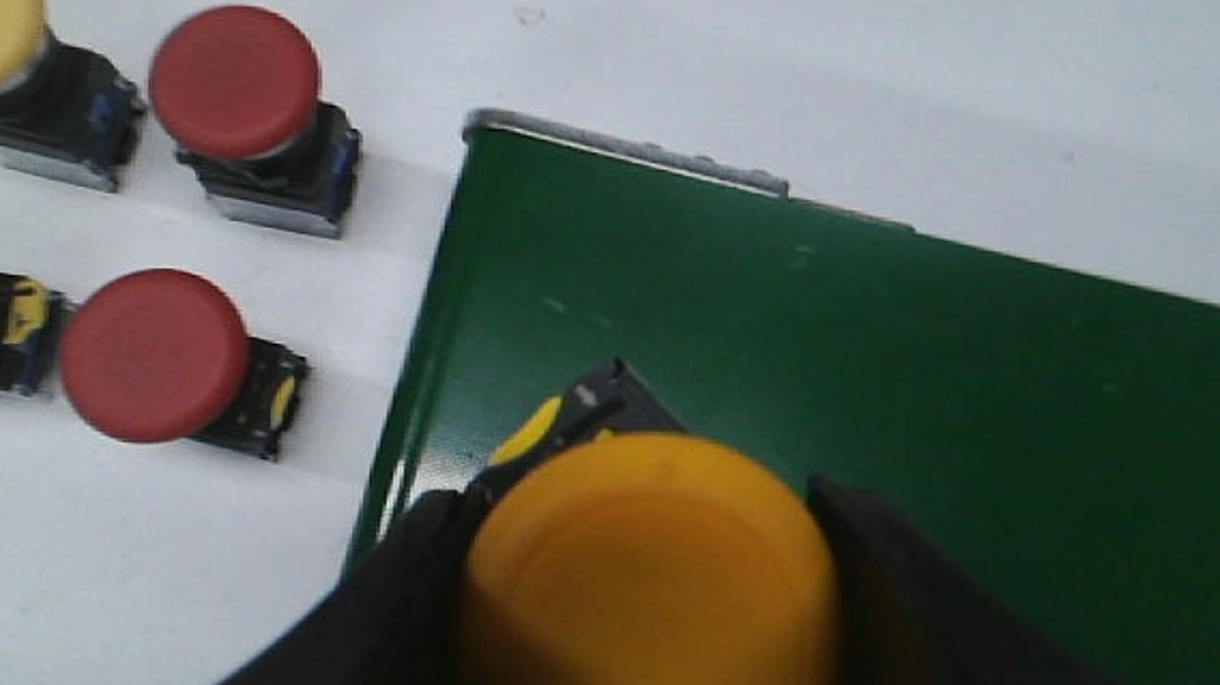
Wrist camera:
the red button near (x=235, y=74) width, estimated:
37 mm
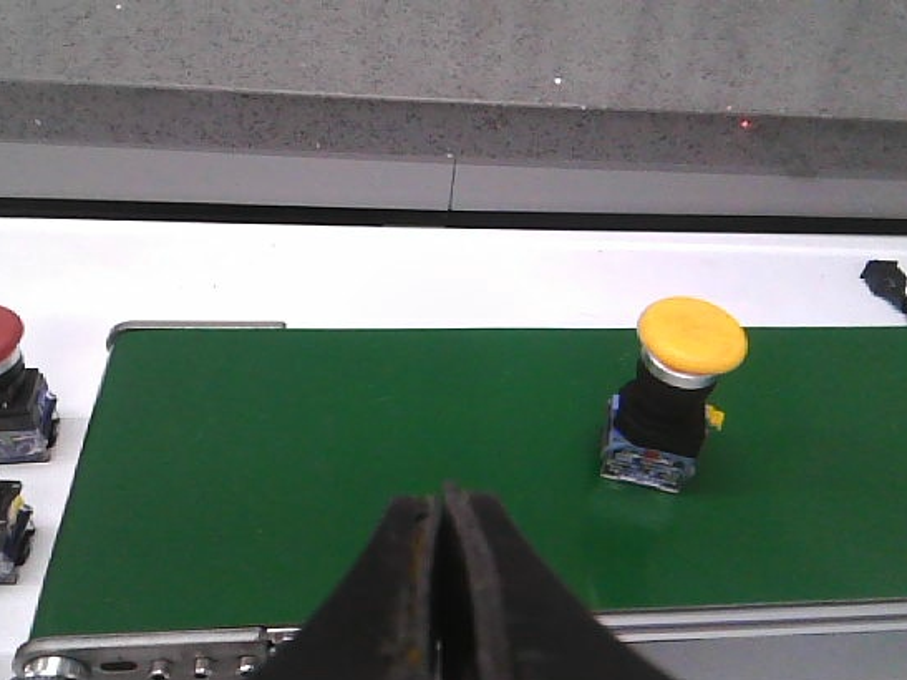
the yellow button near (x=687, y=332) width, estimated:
37 mm
